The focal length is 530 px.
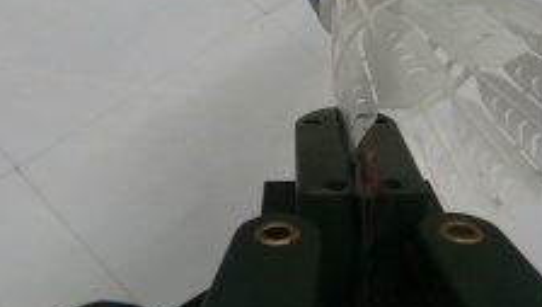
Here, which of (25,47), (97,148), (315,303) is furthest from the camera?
(25,47)

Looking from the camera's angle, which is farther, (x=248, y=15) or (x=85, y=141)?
(x=248, y=15)

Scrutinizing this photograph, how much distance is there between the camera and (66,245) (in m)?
0.176

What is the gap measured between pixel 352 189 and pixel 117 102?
0.461 feet

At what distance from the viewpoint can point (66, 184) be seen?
187 mm

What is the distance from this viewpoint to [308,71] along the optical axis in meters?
0.221

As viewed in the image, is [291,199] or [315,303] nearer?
[315,303]

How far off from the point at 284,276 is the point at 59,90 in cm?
16.7

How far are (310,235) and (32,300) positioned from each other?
0.403 feet

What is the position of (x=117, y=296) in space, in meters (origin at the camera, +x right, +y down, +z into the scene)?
(-0.048, 0.045, 0.167)

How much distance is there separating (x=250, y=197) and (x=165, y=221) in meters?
0.030

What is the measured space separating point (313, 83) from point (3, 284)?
133 millimetres

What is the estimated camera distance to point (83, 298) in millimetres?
167

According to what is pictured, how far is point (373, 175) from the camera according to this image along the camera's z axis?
90 mm

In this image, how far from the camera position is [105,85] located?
21.1cm

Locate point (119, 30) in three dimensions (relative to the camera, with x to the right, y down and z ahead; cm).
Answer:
(-6.2, -5.1, 22.7)

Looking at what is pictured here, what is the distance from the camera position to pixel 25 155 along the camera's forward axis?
0.193 m

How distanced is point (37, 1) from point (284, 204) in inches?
7.24

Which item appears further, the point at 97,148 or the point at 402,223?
the point at 97,148

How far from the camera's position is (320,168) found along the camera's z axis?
9.6cm

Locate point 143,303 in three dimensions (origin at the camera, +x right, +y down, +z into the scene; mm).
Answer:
(-40, 48, 167)

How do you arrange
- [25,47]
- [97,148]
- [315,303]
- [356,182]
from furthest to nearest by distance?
[25,47] > [97,148] > [356,182] > [315,303]

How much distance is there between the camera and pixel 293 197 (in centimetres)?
9.8
